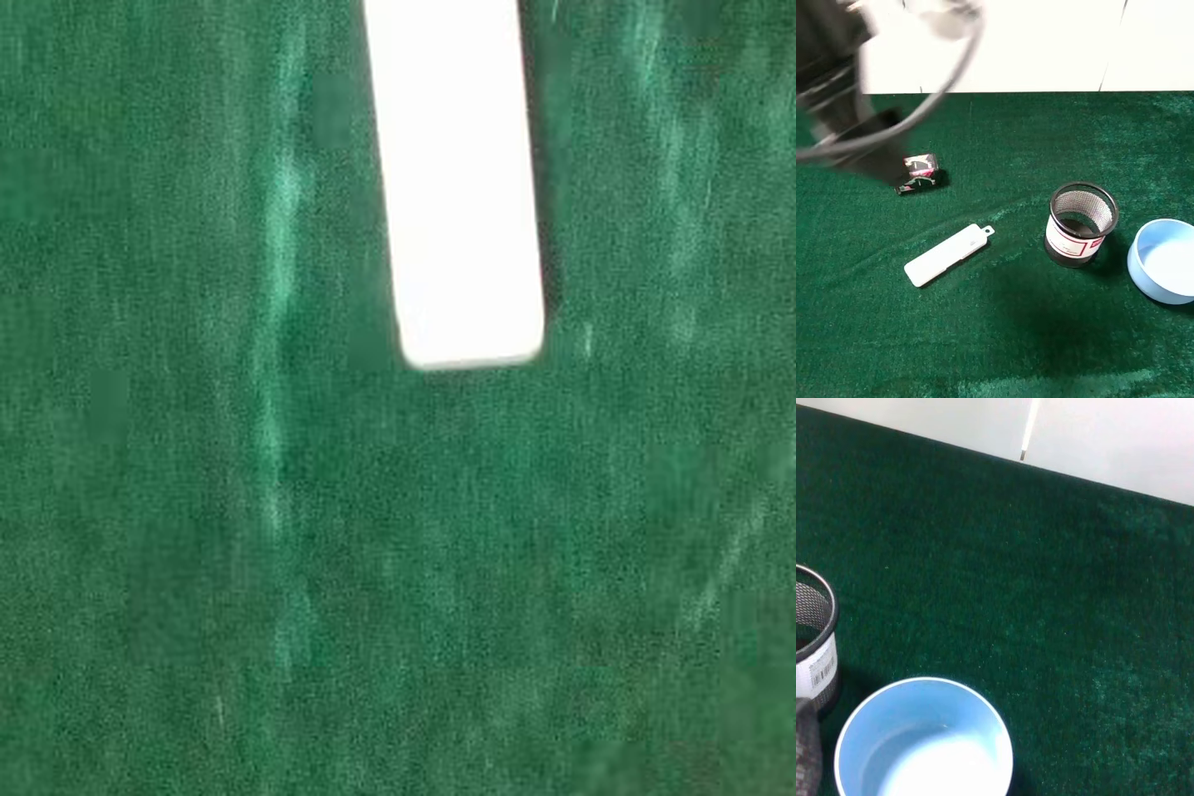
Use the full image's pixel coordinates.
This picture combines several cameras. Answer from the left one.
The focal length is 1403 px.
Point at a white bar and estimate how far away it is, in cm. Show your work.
Location: (454, 102)
Edge pixels: (370, 73), (525, 60)
Apparent size = √((525 − 370)² + (73 − 60)²) = 156 px
Actual size ≈ 3.9 cm
Depth = focal length × actual size / apparent size = 1403 × 3.9 / 156 = 35.1 cm
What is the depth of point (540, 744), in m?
0.384
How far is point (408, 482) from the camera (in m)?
0.374
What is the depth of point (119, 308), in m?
0.370
